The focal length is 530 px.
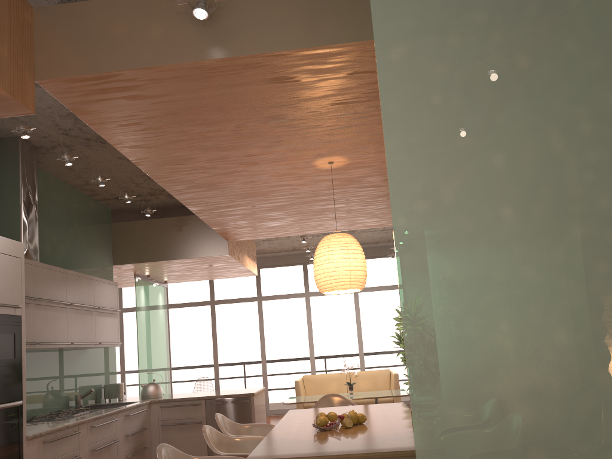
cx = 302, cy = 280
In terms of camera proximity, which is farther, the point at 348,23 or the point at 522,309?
the point at 348,23

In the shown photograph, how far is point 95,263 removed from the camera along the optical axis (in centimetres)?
648

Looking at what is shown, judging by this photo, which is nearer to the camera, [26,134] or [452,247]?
[452,247]

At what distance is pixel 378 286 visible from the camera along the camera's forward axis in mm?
11009

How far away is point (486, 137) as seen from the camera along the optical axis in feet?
4.43

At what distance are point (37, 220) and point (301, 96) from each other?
3.03m

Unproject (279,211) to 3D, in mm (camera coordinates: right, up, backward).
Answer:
(-238, 729, -5533)

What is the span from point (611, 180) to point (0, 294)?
361 cm

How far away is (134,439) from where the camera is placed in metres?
5.48

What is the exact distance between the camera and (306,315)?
11077mm

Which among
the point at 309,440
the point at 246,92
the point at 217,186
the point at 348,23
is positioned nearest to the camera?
the point at 348,23

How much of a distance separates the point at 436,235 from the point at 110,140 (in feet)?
9.03

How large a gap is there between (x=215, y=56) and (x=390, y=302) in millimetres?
8819

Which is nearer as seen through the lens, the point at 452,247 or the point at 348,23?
the point at 452,247

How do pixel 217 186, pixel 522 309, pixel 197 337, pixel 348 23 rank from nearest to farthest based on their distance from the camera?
pixel 522 309
pixel 348 23
pixel 217 186
pixel 197 337

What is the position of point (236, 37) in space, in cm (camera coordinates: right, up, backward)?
(-32, 119, -258)

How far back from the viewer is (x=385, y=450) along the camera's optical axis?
269 cm

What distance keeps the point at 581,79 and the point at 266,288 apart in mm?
10011

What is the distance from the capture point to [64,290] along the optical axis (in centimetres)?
498

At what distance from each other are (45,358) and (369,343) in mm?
6910

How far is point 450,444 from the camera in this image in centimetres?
127

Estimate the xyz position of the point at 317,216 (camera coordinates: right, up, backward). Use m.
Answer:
(0.17, 0.72, -5.86)

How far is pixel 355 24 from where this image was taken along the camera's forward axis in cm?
253
